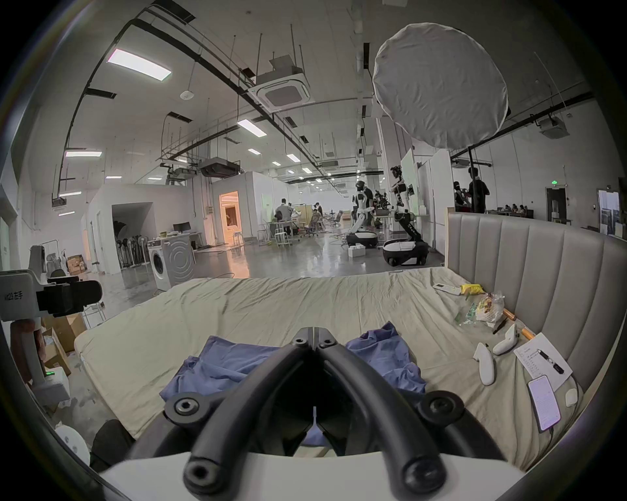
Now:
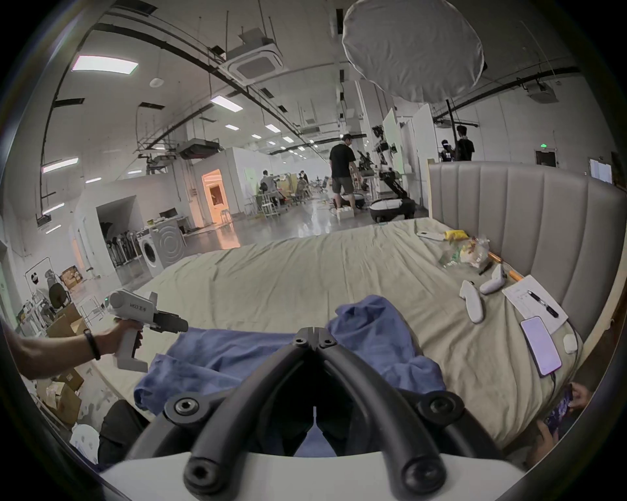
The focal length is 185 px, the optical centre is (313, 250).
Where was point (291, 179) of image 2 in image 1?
[306, 211]
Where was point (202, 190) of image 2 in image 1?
[218, 209]
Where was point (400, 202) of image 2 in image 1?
[413, 244]
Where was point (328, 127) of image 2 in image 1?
[347, 161]
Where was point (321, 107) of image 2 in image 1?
[341, 141]
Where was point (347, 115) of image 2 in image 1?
[366, 151]
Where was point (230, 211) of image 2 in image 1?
[242, 234]
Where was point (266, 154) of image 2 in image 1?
[284, 182]
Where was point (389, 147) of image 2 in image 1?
[406, 188]
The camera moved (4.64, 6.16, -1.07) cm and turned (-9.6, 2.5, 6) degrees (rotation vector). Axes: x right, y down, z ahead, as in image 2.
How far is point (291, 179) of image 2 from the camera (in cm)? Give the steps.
Match in image 1: (306, 211)
Lens distortion: small
Corrected for the turn = (306, 211) rotated by (9.6, -2.5, -6) degrees = (291, 178)
Parallax in y = 178 - 179 = -1 px, too small to triangulate
Estimated depth ≈ 661.0 cm
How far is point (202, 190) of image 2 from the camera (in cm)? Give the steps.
Match in image 1: (218, 209)
Lens distortion: too large to triangulate
Estimated depth ≈ 662.7 cm
